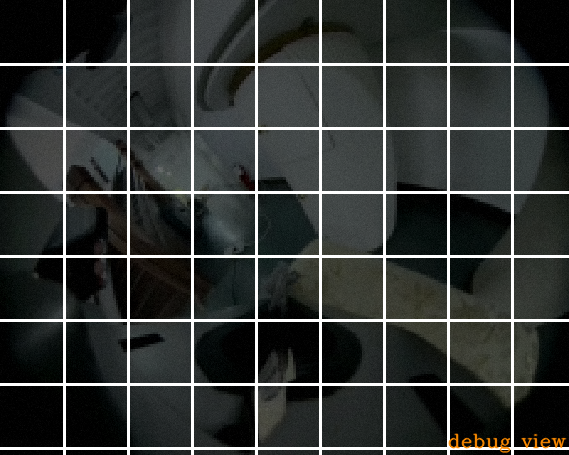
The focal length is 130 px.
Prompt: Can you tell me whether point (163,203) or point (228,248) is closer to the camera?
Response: point (228,248)

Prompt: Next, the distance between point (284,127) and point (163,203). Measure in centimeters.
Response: 245.1cm

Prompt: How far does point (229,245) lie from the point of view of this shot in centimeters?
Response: 122.0cm

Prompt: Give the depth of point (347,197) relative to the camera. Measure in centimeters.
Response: 34.9cm

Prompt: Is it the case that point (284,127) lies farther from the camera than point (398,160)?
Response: nope

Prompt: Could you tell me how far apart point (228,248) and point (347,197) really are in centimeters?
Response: 112.5cm

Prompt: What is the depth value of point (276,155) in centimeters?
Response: 32.4cm

